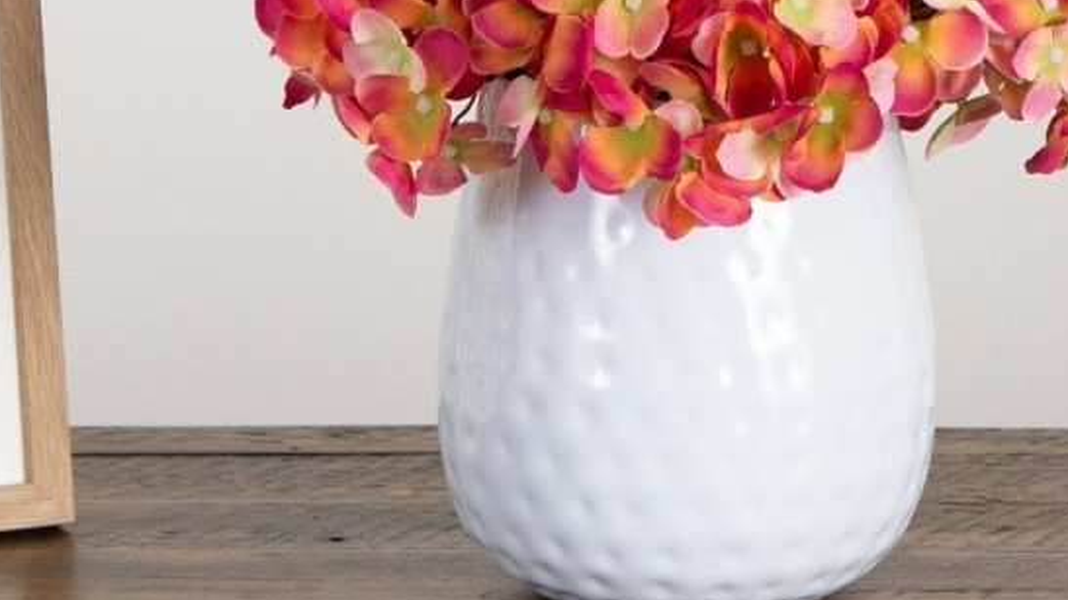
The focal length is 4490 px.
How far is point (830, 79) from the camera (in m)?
1.27
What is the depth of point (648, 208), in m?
1.30
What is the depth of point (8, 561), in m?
1.40
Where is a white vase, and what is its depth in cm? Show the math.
Position in the image: (685, 391)
Edges: (443, 405), (930, 378)
Size in pixels = sqrt((930 - 443)^2 + (405 - 378)^2) = 488 px
True size ≈ 14.2 cm
Depth = focal length * true size / size in pixels = 4490 * 14.2 / 488 = 130.7 cm
